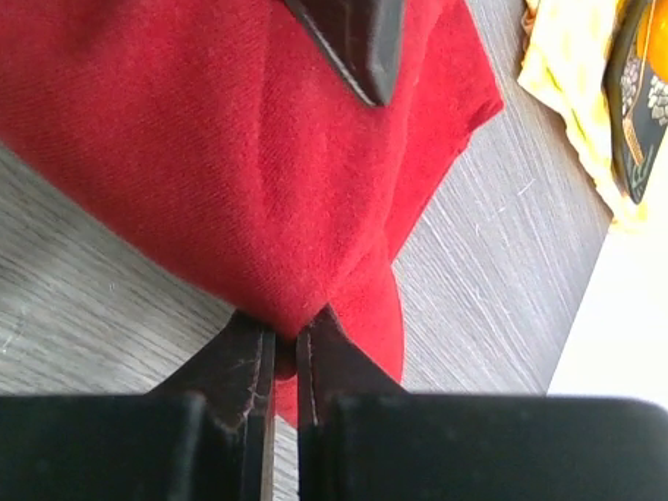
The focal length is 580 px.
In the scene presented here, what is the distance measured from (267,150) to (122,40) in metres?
0.035

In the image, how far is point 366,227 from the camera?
13.5 centimetres

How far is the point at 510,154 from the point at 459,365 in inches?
5.96

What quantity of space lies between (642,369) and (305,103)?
0.588 m

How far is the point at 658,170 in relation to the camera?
0.636 m

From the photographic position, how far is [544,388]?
57.2 centimetres

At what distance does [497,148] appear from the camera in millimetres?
387

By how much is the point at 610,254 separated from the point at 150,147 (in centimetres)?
65.6

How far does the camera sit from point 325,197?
127mm

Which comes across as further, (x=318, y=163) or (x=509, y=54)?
(x=509, y=54)

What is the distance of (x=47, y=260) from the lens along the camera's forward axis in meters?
0.165

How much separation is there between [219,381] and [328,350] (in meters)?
0.022

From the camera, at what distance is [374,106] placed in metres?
0.144

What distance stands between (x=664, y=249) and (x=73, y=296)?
661mm

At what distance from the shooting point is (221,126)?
0.109 m

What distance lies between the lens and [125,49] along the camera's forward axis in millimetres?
102

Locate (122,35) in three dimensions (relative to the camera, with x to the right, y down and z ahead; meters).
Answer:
(-0.039, -0.039, 0.102)

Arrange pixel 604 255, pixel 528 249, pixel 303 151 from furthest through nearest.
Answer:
pixel 604 255 → pixel 528 249 → pixel 303 151

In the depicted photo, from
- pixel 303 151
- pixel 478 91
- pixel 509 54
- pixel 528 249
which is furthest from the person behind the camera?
pixel 528 249

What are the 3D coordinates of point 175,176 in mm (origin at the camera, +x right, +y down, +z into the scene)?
(-30, -14, 107)

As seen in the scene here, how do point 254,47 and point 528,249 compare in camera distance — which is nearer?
point 254,47

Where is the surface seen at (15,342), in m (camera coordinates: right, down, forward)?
(-0.094, 0.027, 0.163)
